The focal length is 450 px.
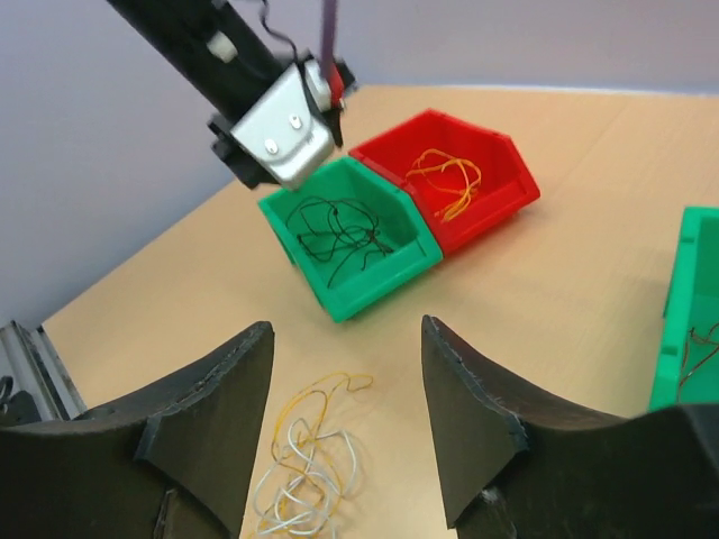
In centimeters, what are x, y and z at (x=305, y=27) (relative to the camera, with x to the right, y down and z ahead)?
(-10.3, -44.8, 80.4)

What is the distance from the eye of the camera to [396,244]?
0.480 metres

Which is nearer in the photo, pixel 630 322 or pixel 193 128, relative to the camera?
pixel 630 322

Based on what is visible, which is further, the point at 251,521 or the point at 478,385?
the point at 251,521

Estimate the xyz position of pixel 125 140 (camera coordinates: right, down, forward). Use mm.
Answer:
(-356, -199, 664)

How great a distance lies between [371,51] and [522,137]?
1.340 ft

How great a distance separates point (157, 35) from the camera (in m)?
0.258

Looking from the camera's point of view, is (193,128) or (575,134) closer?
(575,134)

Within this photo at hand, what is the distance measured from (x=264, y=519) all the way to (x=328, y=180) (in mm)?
342

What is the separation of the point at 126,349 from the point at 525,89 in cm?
65.9

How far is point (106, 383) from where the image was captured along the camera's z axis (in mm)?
481

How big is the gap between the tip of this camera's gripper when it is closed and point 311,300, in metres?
0.328

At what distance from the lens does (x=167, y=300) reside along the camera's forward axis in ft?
1.839

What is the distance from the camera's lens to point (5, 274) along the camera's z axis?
617mm

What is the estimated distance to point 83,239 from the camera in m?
0.668

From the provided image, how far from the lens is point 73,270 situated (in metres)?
0.672

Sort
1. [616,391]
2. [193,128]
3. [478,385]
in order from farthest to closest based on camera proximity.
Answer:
[193,128], [616,391], [478,385]

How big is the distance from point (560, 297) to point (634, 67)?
0.377 m

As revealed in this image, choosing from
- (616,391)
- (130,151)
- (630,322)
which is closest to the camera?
(616,391)

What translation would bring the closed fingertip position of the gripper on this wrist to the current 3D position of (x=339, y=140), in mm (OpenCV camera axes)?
(-8, -99, 118)

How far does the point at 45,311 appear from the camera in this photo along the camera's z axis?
66.5 cm

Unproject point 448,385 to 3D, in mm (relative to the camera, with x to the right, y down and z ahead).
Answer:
(21, 27, 105)

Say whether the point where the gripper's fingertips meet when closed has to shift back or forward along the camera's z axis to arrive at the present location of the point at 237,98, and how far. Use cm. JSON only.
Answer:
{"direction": "forward", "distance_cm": 13.9}

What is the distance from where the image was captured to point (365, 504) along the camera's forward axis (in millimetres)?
302

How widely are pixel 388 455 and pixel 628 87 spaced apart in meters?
0.561

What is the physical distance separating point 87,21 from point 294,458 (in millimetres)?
626

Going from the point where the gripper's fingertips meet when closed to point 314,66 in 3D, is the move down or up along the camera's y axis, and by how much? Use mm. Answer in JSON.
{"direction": "up", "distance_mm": 152}
